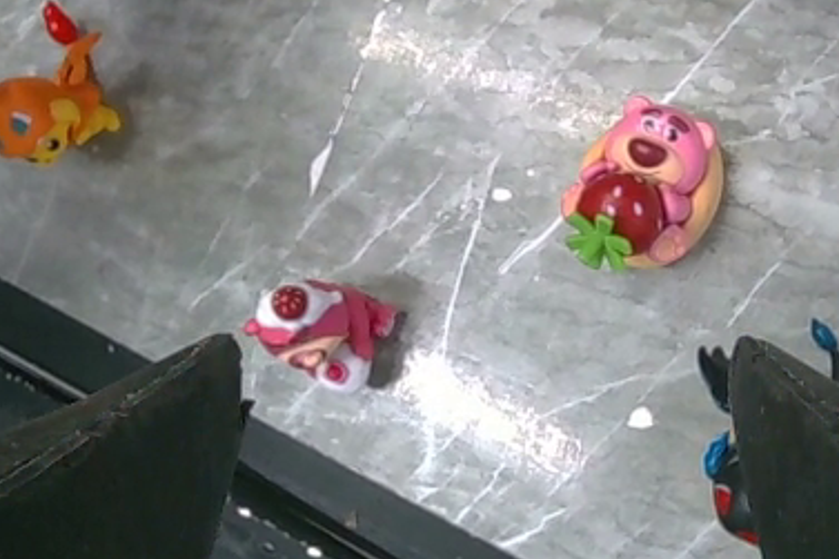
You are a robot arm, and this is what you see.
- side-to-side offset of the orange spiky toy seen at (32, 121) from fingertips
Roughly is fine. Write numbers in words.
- left twenty-one centimetres
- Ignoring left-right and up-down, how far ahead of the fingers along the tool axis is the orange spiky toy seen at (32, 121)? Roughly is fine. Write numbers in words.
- twenty centimetres
